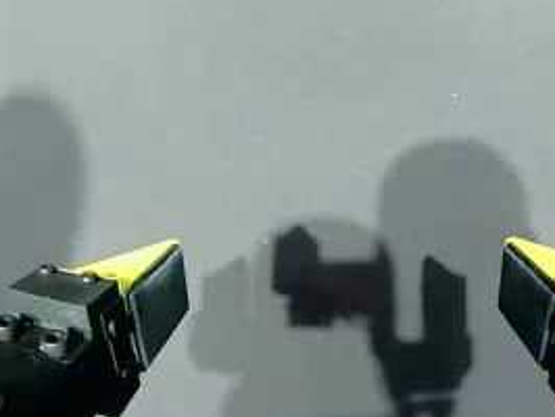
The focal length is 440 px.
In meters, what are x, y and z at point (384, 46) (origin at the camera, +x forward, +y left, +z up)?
(0.218, -0.057, 0.085)

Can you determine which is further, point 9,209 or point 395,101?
point 9,209

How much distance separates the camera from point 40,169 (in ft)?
0.847

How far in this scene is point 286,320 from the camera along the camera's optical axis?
0.718ft

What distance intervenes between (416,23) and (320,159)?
91mm

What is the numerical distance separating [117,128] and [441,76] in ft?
0.608

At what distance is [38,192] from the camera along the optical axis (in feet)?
0.843

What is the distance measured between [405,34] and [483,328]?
160mm

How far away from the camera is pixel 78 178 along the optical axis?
251 mm

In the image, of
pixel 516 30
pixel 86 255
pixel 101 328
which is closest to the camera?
pixel 101 328

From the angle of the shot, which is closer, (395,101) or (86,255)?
(395,101)

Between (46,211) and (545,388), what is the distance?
0.299 metres

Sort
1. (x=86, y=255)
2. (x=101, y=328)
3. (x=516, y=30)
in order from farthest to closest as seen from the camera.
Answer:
(x=86, y=255), (x=516, y=30), (x=101, y=328)

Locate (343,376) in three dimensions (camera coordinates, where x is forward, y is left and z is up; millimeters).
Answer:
(211, -29, -86)

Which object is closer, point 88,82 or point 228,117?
point 228,117

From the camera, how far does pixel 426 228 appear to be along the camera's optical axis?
20.8 centimetres

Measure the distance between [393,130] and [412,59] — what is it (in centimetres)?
4.0

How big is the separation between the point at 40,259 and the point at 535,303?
0.869ft

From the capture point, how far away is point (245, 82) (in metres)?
0.233

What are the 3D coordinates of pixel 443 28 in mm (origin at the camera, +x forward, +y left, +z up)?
(211, -89, 95)

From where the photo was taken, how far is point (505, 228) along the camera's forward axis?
0.652 ft

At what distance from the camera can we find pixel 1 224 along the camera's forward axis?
262mm

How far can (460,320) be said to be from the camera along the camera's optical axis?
0.659 ft
